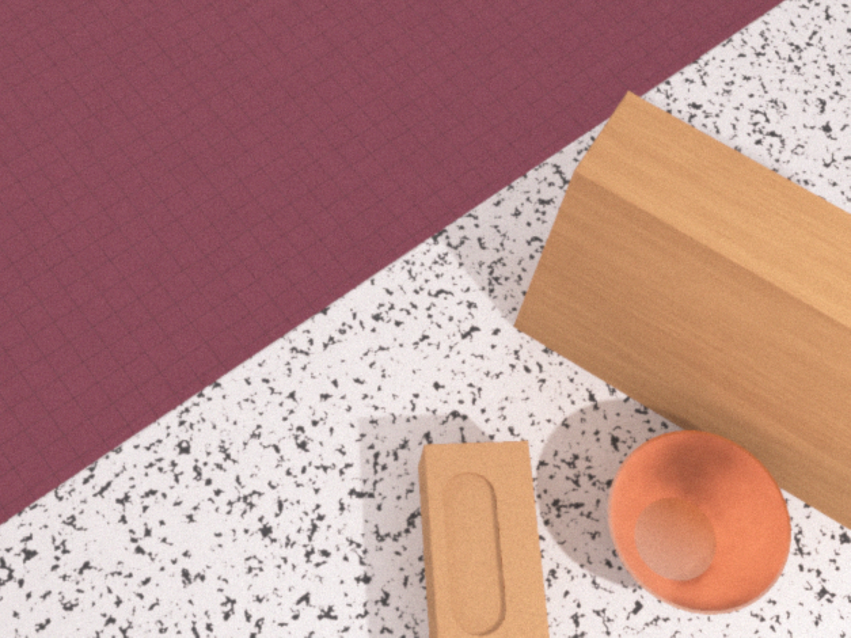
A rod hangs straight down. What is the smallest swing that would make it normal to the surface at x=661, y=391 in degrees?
Approximately 90 deg
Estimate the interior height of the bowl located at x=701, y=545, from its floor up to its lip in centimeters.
Approximately 5 centimeters
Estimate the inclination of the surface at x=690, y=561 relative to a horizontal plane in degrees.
Approximately 0 deg
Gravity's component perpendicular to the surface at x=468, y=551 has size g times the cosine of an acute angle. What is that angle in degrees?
Approximately 0 deg
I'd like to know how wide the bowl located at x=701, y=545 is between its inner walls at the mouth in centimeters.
Approximately 10 centimeters
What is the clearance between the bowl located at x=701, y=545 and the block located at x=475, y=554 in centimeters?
Approximately 4 centimeters
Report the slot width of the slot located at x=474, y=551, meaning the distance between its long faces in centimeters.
Approximately 3 centimeters
